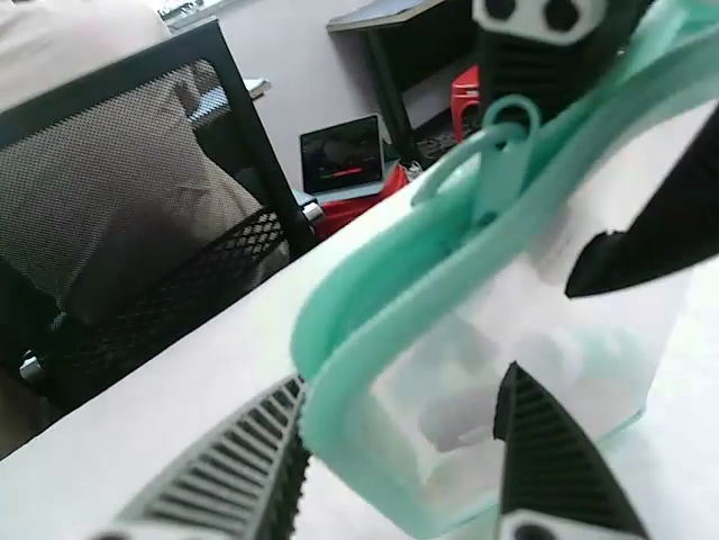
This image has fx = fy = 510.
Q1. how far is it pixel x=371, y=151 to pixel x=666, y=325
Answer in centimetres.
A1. 112.1 cm

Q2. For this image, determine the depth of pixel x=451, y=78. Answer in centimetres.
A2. 229.9 cm

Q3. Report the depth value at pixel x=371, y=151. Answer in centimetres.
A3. 134.3 cm

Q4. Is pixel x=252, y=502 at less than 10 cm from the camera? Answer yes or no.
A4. yes

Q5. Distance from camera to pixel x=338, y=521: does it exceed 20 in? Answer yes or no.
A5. no

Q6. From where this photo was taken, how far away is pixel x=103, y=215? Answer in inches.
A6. 27.2 in

